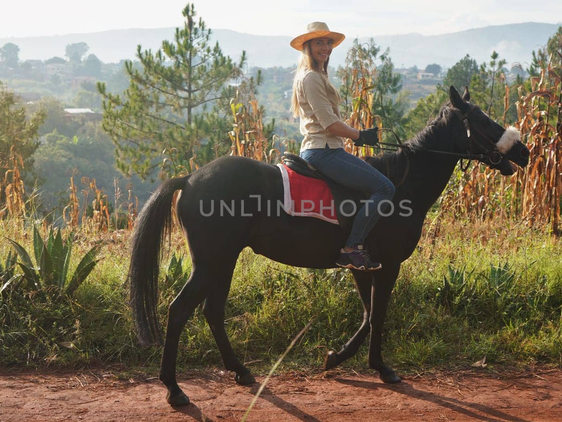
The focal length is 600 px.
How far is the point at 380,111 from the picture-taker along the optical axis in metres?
34.4

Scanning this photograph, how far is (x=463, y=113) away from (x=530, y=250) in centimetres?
292

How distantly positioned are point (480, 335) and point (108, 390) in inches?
125

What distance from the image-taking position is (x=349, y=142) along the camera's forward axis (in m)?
7.22

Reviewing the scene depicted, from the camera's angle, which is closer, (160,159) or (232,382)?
(232,382)

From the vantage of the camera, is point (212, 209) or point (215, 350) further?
point (215, 350)

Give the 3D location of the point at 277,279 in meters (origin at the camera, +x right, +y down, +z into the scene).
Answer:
(-0.03, 0.67, 5.83)

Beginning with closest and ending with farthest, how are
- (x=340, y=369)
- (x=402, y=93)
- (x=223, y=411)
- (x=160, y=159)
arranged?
(x=223, y=411) < (x=340, y=369) < (x=160, y=159) < (x=402, y=93)

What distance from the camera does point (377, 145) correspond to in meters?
4.74

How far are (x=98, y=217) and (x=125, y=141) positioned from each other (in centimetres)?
3652

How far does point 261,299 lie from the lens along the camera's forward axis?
5746mm

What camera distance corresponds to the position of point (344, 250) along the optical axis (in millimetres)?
4487

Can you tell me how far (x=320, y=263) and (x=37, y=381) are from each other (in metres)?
2.36

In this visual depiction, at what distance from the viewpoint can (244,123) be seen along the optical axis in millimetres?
8587

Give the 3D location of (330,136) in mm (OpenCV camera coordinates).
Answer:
(382, -574, 4581)

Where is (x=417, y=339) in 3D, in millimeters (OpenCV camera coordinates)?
(1233, 1157, 5356)

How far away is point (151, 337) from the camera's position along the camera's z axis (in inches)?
178

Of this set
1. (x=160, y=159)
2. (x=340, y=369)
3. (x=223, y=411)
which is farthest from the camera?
(x=160, y=159)

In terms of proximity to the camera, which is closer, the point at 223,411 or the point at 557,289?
the point at 223,411

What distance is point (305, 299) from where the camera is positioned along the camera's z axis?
220 inches

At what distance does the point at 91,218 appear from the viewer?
897 cm

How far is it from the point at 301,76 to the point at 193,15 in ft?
114

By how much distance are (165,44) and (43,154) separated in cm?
3353
